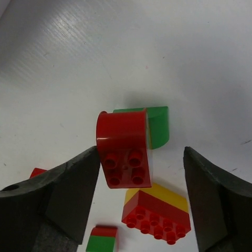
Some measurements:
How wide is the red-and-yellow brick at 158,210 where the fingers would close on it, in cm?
Probably around 4.8 cm.
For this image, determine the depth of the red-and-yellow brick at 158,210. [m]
It's roughly 0.199 m from the lens.
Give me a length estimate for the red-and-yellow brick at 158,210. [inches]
About 2.9 in.
